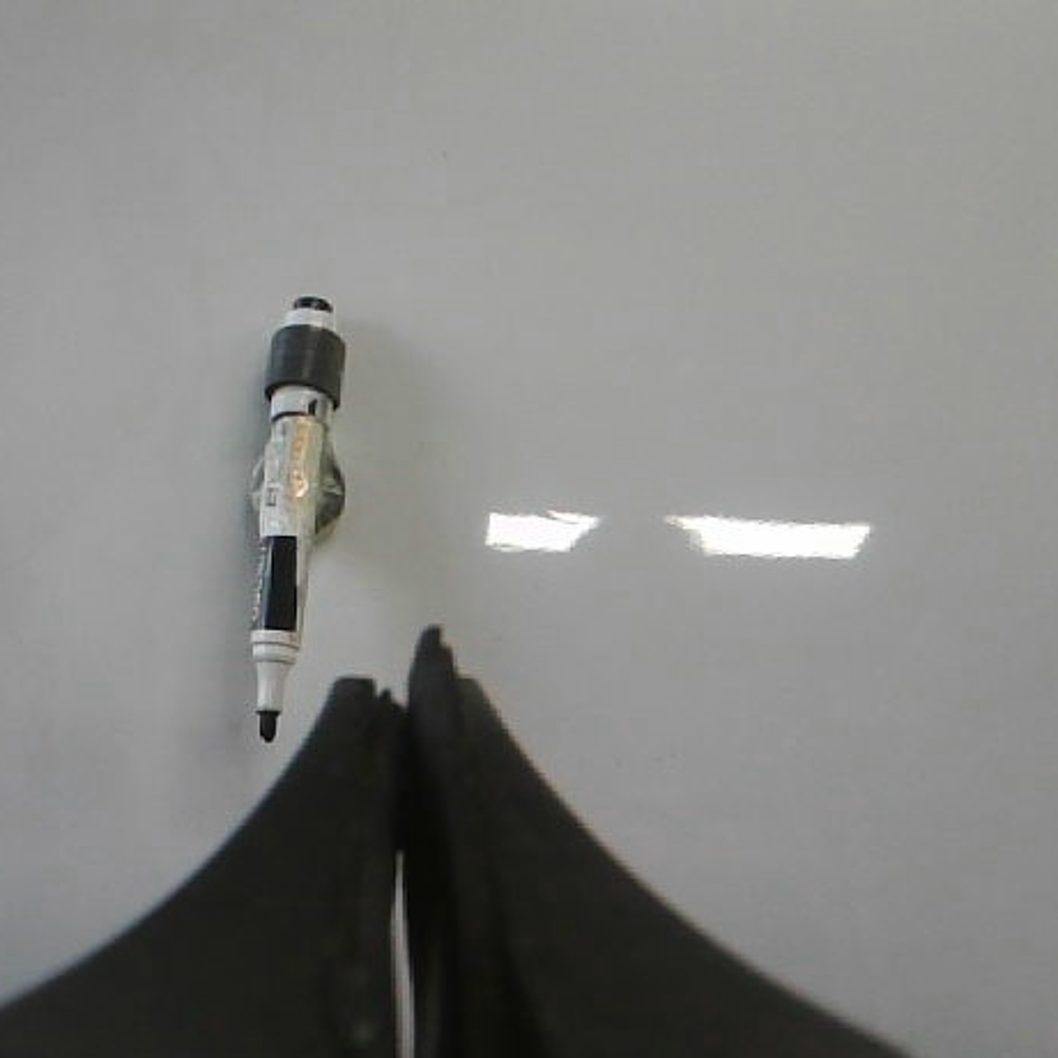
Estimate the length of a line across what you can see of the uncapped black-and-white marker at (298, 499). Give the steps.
True size ≈ 11.5 cm
Endpoints: (296, 661), (302, 298)
Size in pixels = √((302 − 296)² + (661 − 298)²) = 363 px
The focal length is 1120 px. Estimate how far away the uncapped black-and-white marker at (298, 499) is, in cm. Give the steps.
Distance = focal length × true size ÷ size in pixels = 1120 × 11.5 ÷ 363 = 35.5 cm
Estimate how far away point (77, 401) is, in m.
0.369
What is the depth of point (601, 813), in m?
0.351
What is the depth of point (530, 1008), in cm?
6.4
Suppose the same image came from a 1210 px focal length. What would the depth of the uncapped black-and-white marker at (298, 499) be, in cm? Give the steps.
Distance = focal length × true size ÷ size in pixels = 1210 × 11.5 ÷ 363 = 38.3 cm
